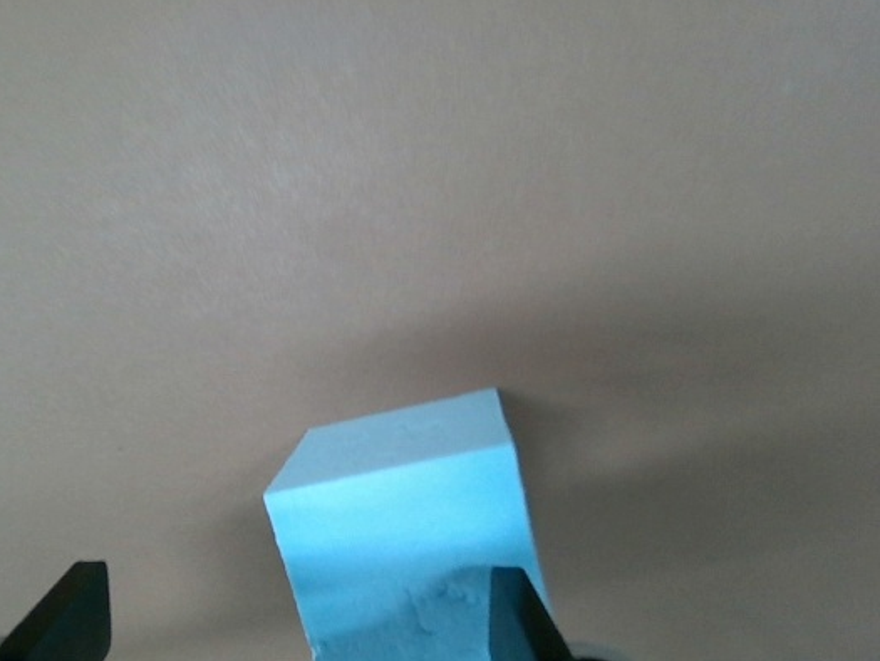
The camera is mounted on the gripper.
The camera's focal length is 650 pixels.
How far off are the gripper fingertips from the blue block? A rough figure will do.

3 centimeters.

